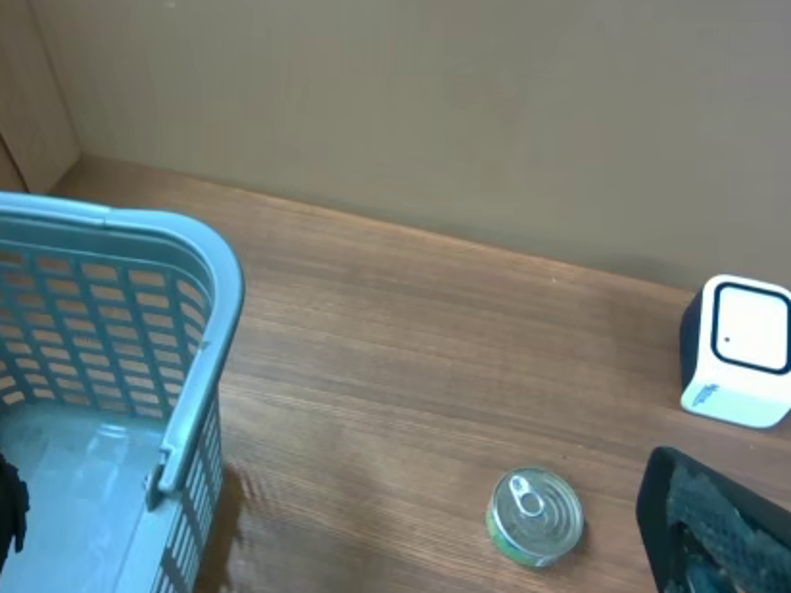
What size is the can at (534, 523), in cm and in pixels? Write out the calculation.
True size ≈ 7.8 cm
Edge pixels: (534, 469), (534, 567)
Size in the image = 567 − 469 = 98 px
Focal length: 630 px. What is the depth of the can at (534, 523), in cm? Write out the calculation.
Distance = focal length × true size / size in the image = 630 × 7.8 / 98 = 50.1 cm
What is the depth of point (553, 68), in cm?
58.9
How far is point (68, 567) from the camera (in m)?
0.505
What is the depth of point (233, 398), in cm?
63.6
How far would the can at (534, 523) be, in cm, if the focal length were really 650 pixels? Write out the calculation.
Distance = focal length × true size / size in the image = 650 × 7.8 / 98 = 51.7 cm
